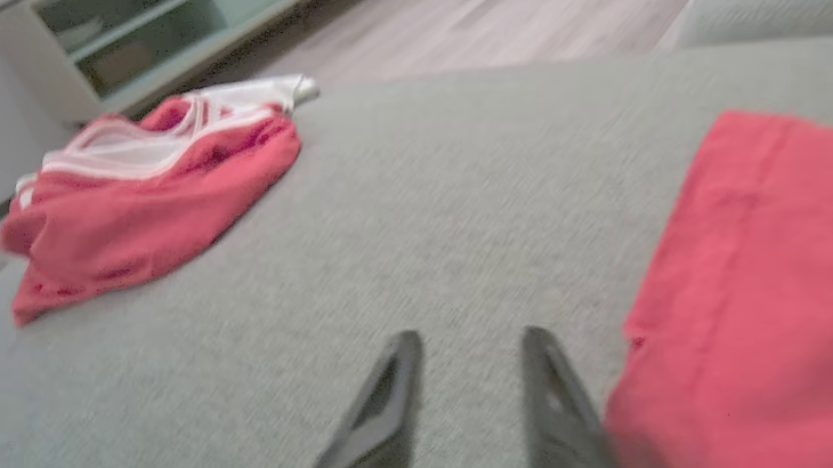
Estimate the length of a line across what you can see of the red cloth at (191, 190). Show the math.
Real span ≈ 17.1 cm
Endpoints: (14, 253), (297, 154)
Span in pixels = √((297 − 14)² + (253 − 154)²) = 300 px
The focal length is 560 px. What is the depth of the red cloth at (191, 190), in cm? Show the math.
Depth = focal length × real span ÷ span in pixels = 560 × 17.1 ÷ 300 = 31.9 cm
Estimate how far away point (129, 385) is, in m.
0.248
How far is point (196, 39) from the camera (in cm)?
201.9
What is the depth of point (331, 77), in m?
1.771
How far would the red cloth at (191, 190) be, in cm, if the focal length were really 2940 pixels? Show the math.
Depth = focal length × real span ÷ span in pixels = 2940 × 17.1 ÷ 300 = 167.6 cm
